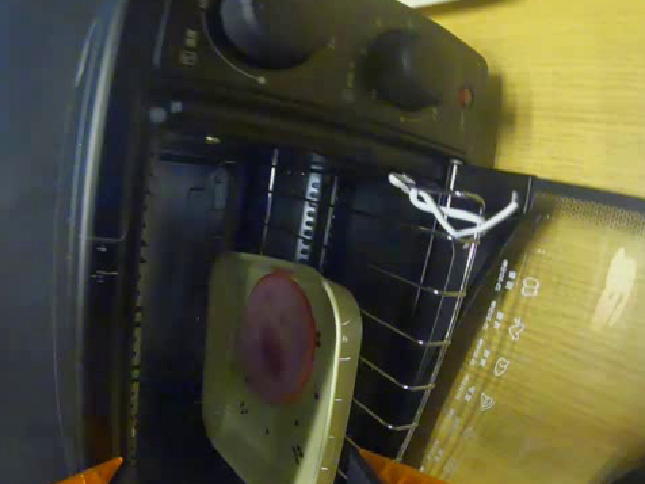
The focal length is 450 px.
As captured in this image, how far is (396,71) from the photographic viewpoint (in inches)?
5.96

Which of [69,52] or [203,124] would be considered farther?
[69,52]

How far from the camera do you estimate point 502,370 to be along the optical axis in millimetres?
193

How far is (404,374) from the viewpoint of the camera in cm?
18.1

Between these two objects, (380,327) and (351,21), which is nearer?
(351,21)

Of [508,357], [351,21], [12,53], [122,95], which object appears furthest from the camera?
[12,53]

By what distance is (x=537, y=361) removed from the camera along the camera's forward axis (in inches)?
7.11

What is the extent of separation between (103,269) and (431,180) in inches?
5.81

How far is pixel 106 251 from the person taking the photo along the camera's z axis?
0.114 metres

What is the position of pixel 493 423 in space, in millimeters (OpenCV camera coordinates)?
(92, 99, 189)

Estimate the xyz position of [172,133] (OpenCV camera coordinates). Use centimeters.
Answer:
(-4.7, -4.1, 13.0)

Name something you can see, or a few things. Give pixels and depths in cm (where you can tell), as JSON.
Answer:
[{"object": "plate", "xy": [279, 384]}, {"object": "open oven", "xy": [296, 126], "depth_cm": 14.7}]

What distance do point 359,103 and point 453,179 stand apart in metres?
0.064

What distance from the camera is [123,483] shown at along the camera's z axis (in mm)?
109

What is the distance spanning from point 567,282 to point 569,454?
0.090 meters

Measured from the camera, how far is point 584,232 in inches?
6.82

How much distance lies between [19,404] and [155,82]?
43.4 centimetres

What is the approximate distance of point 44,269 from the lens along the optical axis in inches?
13.35
